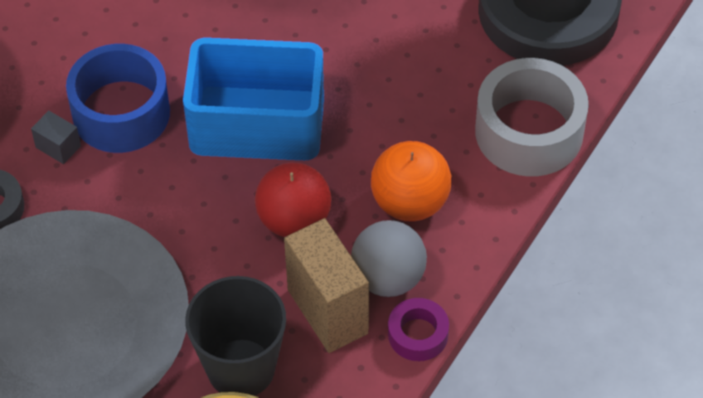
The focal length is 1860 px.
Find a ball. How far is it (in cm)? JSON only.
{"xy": [390, 257], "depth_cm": 160.5}
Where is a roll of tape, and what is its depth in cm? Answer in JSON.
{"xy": [110, 71], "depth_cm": 177.6}
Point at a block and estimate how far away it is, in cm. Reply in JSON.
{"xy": [55, 137], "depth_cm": 171.8}
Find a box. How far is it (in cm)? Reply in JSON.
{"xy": [327, 285], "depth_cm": 156.0}
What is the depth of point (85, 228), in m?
1.679
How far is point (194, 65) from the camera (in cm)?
171.5
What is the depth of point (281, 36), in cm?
182.2
